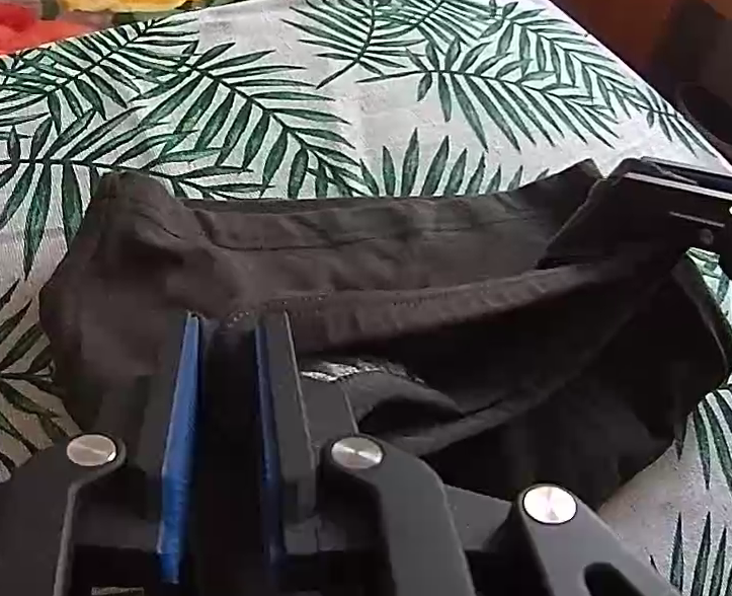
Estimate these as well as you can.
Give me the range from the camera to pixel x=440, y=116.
0.294 m
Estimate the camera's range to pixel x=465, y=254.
0.234 m
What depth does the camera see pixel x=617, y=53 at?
1.258 m
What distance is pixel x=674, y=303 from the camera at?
0.207 m
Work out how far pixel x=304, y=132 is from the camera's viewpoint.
0.266 m
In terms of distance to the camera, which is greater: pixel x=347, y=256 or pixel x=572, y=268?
Pixel x=347, y=256
